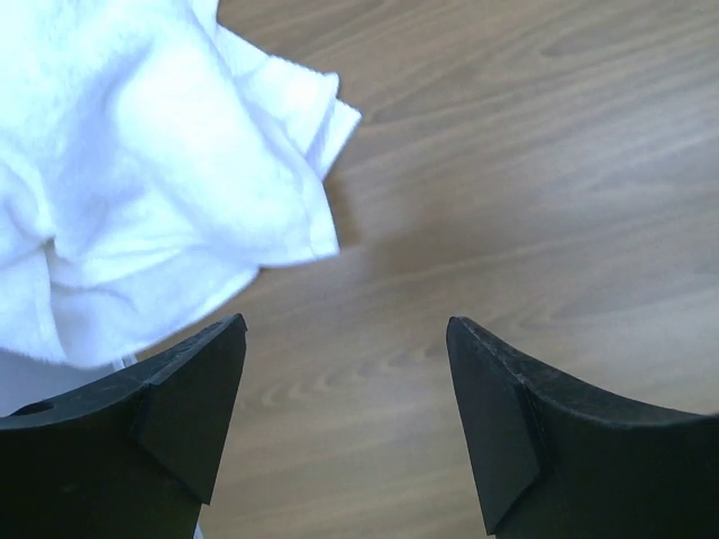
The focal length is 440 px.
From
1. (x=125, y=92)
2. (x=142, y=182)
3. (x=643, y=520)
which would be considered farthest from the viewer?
(x=142, y=182)

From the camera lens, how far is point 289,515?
1.141ft

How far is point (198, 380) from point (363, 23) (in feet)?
0.90

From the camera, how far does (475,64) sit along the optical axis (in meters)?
0.29

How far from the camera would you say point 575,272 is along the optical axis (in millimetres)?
298

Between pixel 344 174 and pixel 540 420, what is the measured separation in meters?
0.26

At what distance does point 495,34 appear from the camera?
28.6cm

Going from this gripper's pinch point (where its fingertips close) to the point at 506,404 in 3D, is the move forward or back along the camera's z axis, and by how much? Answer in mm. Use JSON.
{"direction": "back", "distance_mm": 58}

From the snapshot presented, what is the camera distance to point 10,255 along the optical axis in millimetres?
292

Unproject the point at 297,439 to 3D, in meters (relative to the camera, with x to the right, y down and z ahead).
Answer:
(-0.051, 0.126, 0.338)

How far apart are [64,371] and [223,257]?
15.7 centimetres

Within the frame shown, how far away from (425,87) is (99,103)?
20.1 centimetres

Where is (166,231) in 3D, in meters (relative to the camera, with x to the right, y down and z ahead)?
(-0.137, -0.031, 0.305)

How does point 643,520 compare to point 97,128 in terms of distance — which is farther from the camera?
point 97,128

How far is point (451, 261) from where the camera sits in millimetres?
307

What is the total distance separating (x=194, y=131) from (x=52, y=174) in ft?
0.30

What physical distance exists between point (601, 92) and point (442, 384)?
22.3 cm

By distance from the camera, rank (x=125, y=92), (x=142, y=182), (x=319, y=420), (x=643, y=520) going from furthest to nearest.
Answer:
(x=319, y=420), (x=142, y=182), (x=125, y=92), (x=643, y=520)

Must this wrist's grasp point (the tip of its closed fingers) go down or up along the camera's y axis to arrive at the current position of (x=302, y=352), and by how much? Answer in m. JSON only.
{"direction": "down", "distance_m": 0.041}

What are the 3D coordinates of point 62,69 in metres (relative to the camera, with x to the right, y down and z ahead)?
(-0.165, -0.114, 0.239)

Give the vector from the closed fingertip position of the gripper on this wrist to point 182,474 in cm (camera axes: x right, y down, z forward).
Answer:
(-3.6, 3.0, -4.9)

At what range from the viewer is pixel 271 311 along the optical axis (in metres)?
0.33

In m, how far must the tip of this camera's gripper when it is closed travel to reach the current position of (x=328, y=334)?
0.18

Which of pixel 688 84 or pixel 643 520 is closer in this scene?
pixel 643 520

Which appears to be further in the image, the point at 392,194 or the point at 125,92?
the point at 392,194

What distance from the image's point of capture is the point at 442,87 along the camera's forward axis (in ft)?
0.96

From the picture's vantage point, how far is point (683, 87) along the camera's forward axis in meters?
0.28
